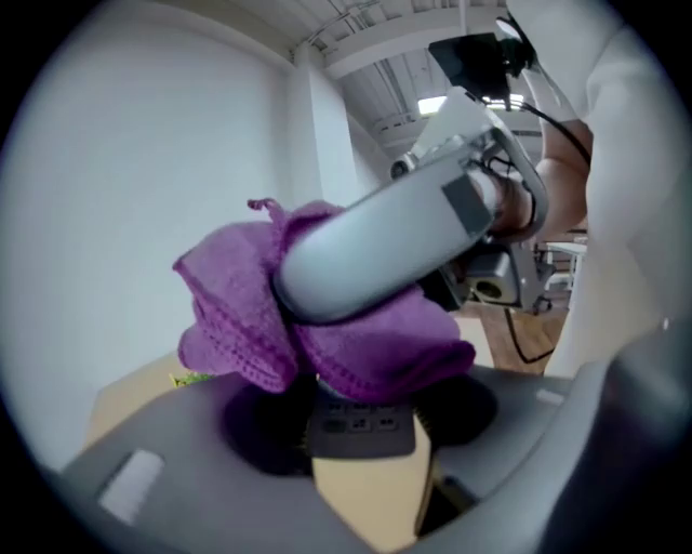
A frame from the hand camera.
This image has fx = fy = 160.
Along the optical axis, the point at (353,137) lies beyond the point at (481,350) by 1441mm.
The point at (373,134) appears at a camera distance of 2157mm.
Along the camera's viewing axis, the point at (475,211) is 61mm out.
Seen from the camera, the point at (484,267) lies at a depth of 106mm.
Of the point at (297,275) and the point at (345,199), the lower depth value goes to the point at (297,275).
